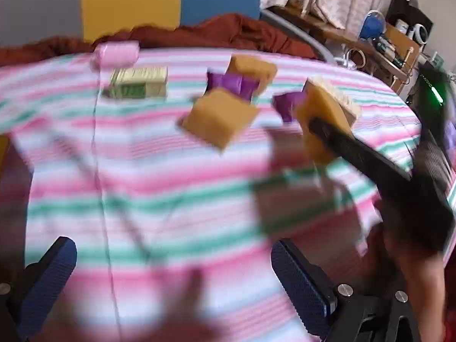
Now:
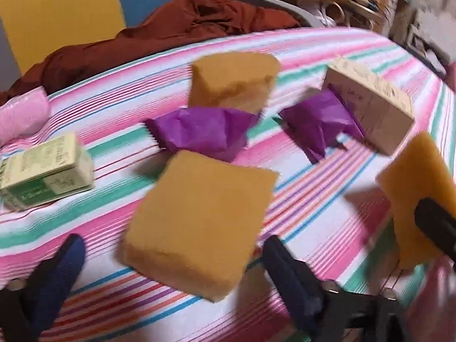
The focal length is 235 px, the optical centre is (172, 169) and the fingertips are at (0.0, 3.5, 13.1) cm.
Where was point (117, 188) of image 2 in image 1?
[179, 102]
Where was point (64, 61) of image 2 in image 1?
[146, 33]
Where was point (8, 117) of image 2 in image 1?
[109, 52]
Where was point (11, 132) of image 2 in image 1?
[110, 61]
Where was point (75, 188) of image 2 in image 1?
[157, 96]
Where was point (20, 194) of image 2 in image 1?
[124, 89]
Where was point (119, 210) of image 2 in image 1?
[179, 111]
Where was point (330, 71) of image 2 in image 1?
[308, 81]
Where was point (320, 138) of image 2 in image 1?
[290, 110]
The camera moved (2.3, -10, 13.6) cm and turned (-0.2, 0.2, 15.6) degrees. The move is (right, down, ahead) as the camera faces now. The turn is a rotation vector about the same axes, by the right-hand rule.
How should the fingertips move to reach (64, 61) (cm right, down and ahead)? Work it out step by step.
In image 1: (146, 33)
Lens distortion: too large to triangulate
Depth ≈ 25.9 cm
Right of the camera ≈ -14.1 cm
Down from the camera ≈ -14.2 cm
From the fingertips = (right, down, depth) − fingertips = (-14.1, -14.2, 25.9) − (0.0, 3.5, 13.1) = (-14.1, -17.7, 12.8) cm
Is that point where the fingertips would close? no
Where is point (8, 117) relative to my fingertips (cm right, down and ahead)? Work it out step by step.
In image 1: (109, 52)
Lens distortion: too large to triangulate
Depth ≈ 18.5 cm
Right of the camera ≈ -16.2 cm
Down from the camera ≈ -5.2 cm
From the fingertips = (right, down, depth) − fingertips = (-16.2, -5.2, 18.5) − (0.0, 3.5, 13.1) = (-16.2, -8.7, 5.4) cm
Is that point where the fingertips would close? no
